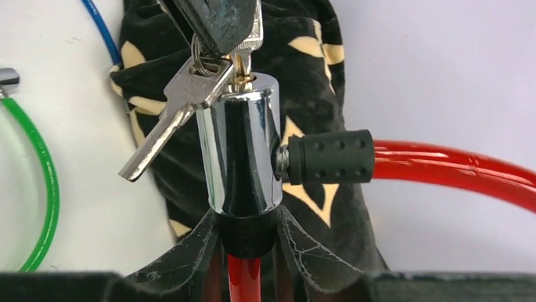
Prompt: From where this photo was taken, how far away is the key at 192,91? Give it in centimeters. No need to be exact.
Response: 10

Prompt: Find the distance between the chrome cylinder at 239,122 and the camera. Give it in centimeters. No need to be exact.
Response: 10

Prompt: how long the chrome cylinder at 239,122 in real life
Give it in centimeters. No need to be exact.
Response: 4

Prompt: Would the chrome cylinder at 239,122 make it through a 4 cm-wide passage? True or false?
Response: True

